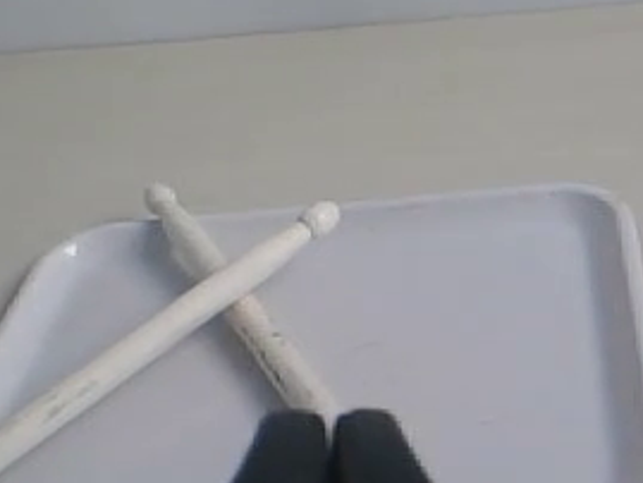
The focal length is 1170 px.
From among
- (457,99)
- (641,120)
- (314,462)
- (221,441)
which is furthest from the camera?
(457,99)

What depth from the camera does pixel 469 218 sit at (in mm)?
508

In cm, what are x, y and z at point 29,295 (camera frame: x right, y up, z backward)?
(-12.7, -2.3, -51.4)

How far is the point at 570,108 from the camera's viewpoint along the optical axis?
1.908 ft

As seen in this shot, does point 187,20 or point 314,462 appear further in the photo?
point 187,20

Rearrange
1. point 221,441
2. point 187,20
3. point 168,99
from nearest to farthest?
1. point 221,441
2. point 168,99
3. point 187,20

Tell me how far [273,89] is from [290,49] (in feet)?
0.174

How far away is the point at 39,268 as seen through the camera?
0.527m

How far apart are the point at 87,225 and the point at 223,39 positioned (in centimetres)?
21.1

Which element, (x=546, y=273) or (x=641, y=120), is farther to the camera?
(x=641, y=120)

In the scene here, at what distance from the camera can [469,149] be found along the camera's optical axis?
56.6cm

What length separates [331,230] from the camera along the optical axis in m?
0.521

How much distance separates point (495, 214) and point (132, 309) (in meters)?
0.160

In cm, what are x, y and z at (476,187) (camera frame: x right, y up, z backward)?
(7.1, 2.5, -53.6)

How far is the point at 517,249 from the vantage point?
48.4 cm

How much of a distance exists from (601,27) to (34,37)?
0.370 meters

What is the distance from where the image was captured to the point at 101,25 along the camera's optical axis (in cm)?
76.2

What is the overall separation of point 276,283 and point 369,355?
6.8 centimetres

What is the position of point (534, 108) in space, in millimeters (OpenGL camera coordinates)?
(107, 67, -588)

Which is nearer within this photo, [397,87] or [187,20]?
[397,87]

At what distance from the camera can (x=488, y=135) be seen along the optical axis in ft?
1.890

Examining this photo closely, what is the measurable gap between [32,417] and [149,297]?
95 mm

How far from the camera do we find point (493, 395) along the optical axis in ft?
1.364
